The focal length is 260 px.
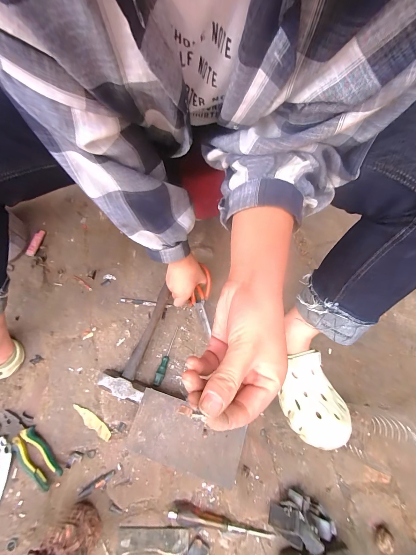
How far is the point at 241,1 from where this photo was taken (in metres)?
0.175

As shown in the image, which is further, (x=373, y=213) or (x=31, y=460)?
(x=31, y=460)

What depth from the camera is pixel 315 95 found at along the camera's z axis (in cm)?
20.1

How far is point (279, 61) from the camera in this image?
0.185 meters

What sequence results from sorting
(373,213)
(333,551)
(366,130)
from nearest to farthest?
1. (366,130)
2. (373,213)
3. (333,551)

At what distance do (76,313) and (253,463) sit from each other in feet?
1.716

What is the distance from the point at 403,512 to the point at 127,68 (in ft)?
2.726

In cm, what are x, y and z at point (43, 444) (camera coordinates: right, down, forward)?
(-33.8, 34.1, 52.9)

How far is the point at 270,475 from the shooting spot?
20.79 inches

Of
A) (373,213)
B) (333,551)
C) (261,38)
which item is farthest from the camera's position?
(333,551)

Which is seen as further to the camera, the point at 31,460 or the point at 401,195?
the point at 31,460

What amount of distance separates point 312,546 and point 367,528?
13.3cm

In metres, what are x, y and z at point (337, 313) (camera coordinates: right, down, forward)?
(0.210, 0.059, 0.418)

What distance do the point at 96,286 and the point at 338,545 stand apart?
0.728m

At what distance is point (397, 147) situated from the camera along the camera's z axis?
0.285m

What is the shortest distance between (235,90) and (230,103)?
1.9 cm

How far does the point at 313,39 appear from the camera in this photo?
173 millimetres

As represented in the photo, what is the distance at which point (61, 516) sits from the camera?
0.489 meters

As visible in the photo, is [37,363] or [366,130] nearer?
[366,130]

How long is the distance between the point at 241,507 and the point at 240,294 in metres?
0.522

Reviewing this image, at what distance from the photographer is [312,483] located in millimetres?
522

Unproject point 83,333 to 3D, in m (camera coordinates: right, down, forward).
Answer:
(-0.300, 0.135, 0.624)

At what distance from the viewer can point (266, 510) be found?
509mm
